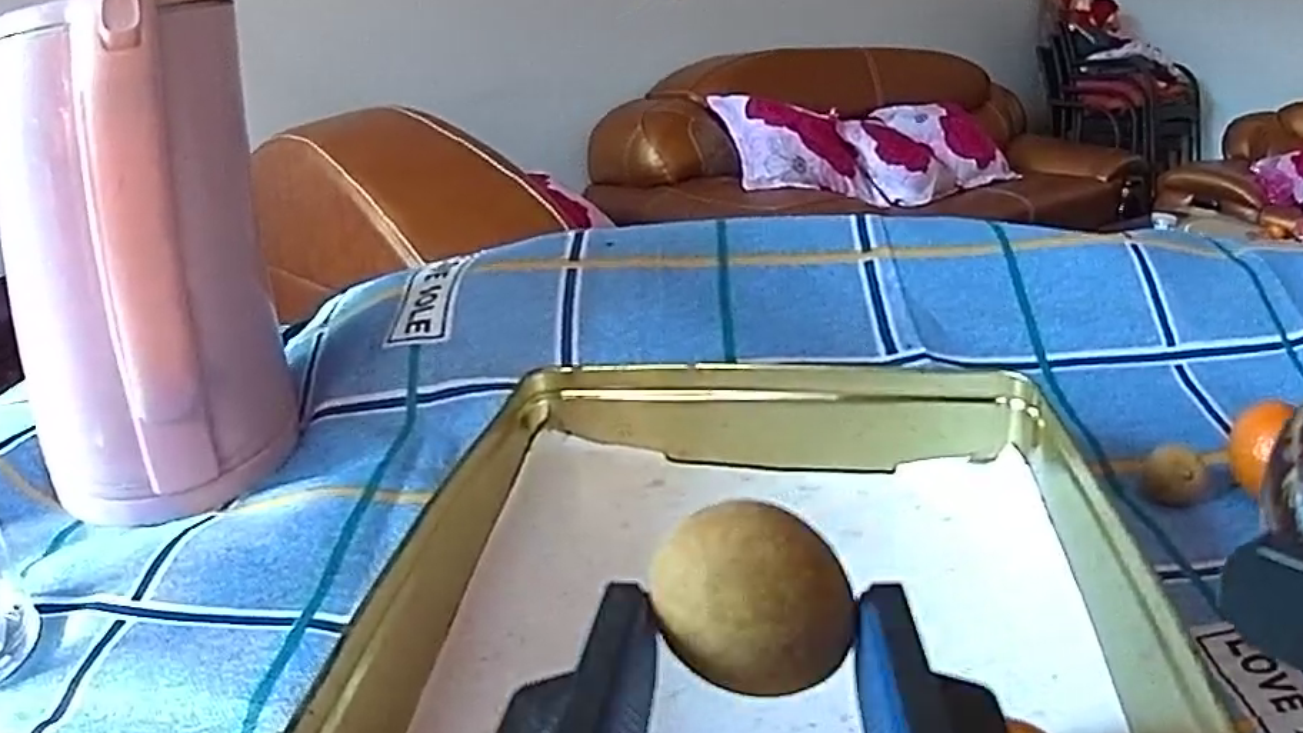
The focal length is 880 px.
**Question:** Approaching the pink jug to sweep it apart from the small yellow fruit at (750, 596): come at it from the left or right, in camera terms?
**Answer:** Right

**Question:** A laser rangefinder at the camera fires one pulse that strikes both the pink jug and the small yellow fruit at (750, 596). Does the reflection off the pink jug come back earlier?
**Answer:** No

**Question:** If the gripper ignored the item closer to the image's bottom edge, which of the small yellow fruit at (750, 596) or the pink jug would it pick?
**Answer:** The pink jug

**Question:** From the camera's view, a person staring at the small yellow fruit at (750, 596) hears 'look at the pink jug'. Which way do they turn, right or left?
**Answer:** Left

**Question:** With fake shallow focus locked on the nearest part of the scene, which of the small yellow fruit at (750, 596) or the pink jug would look crisper?
**Answer:** The small yellow fruit

